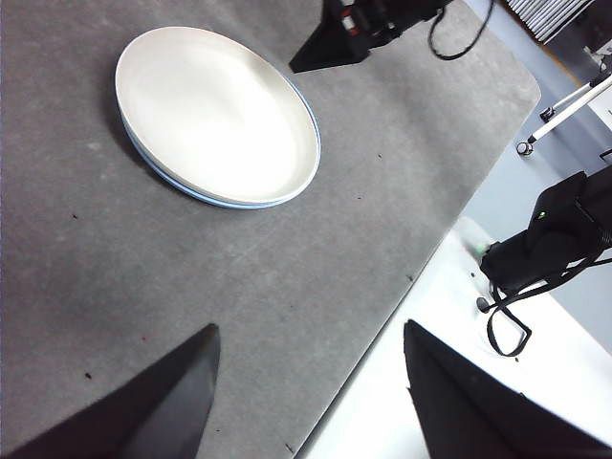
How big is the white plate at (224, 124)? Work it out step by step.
Actual size ≈ 20.5 cm
Edge pixels: (116, 66), (316, 168)
Apparent size = √((316 - 116)² + (168 - 66)²) = 225 px
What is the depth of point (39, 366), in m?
0.289
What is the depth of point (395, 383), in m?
0.415
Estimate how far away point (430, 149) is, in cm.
60.2
